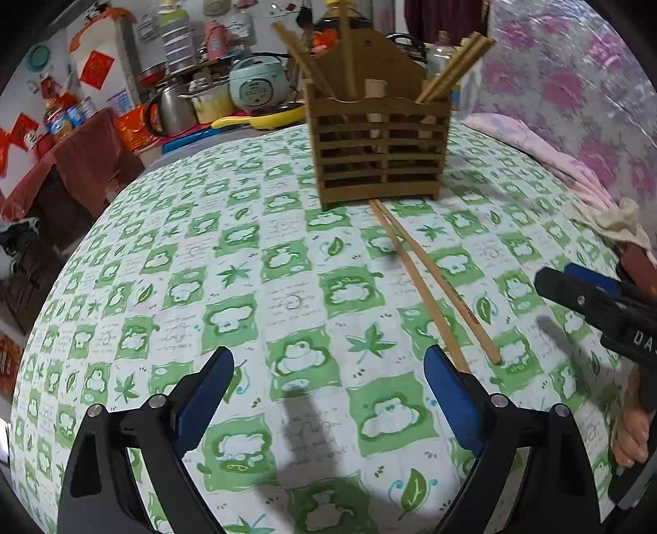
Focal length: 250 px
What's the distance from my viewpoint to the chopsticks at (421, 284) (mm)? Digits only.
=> 188
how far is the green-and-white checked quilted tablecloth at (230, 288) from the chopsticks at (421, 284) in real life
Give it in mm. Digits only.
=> 152
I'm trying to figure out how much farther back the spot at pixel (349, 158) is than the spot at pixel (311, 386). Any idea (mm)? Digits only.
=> 83
